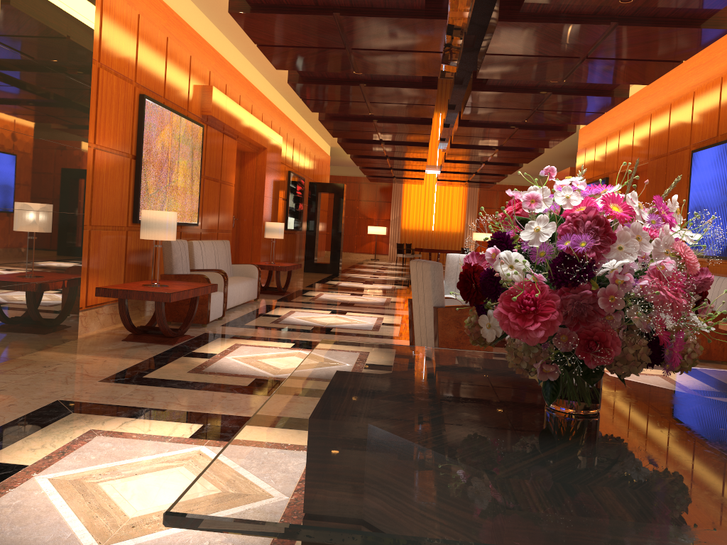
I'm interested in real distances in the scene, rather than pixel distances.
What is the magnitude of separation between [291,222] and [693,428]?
1451 cm

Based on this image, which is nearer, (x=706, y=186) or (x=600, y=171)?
(x=706, y=186)

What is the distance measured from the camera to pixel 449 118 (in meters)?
15.6

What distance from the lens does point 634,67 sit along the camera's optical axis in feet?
23.8

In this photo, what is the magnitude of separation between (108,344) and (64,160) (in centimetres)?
172

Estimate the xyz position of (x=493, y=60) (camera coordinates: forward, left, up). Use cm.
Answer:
(733, -152, 218)

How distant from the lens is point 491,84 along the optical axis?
29.0 feet

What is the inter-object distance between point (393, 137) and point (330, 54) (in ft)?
20.1

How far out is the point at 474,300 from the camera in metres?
1.65

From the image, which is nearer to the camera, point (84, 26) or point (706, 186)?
point (84, 26)

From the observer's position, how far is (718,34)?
599 cm

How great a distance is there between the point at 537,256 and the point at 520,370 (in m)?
0.30

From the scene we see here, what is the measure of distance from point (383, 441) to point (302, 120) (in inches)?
637

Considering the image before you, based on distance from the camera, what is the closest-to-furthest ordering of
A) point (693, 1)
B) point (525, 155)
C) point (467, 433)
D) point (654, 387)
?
point (467, 433) → point (654, 387) → point (693, 1) → point (525, 155)

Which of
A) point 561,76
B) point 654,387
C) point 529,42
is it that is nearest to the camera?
point 654,387

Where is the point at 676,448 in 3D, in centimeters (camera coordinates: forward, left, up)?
(140, -70, -45)

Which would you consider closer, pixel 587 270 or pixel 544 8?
pixel 587 270

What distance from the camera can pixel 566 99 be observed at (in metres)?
9.06

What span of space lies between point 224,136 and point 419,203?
62.1 ft

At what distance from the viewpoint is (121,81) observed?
6627mm

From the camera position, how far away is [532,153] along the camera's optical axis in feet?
48.2

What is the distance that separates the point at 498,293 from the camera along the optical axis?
5.13ft

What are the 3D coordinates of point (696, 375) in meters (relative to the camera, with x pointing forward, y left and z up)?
(2.24, -1.19, -0.46)
